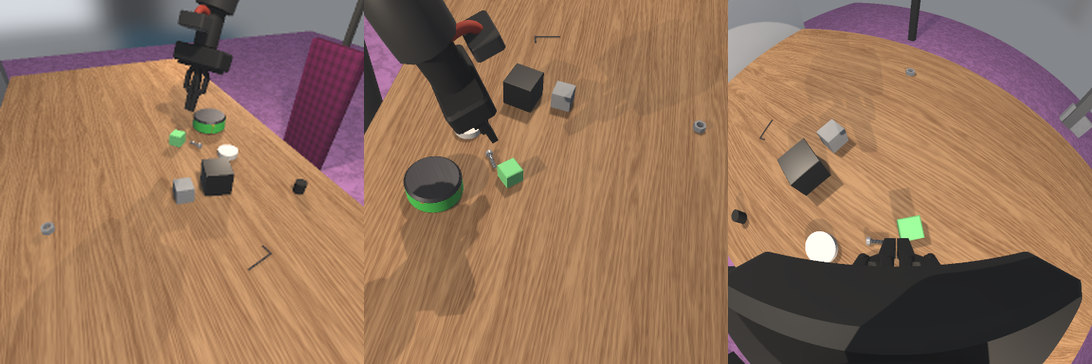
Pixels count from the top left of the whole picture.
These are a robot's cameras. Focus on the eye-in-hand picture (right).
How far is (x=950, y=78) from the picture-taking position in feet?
1.211

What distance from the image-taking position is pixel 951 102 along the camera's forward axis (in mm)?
334

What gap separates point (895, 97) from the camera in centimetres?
32.3

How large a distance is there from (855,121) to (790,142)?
0.429 feet

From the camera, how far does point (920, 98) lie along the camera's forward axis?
1.076ft

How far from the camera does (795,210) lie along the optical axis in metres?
0.226

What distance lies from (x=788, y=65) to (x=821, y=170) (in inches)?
17.10

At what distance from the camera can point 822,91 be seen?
0.316 m

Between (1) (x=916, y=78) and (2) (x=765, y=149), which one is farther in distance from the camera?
(1) (x=916, y=78)

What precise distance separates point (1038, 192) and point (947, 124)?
227 millimetres

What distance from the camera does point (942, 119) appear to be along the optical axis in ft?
1.030

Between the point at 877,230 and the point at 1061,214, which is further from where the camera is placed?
the point at 1061,214

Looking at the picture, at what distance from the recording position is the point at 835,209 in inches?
9.27

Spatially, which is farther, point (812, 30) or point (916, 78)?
point (812, 30)

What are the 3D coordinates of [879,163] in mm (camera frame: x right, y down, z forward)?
(-48, -29, 268)

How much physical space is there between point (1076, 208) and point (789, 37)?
1.154 m

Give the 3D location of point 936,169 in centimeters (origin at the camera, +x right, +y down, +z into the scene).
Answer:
(4.1, -2.0, 27.5)
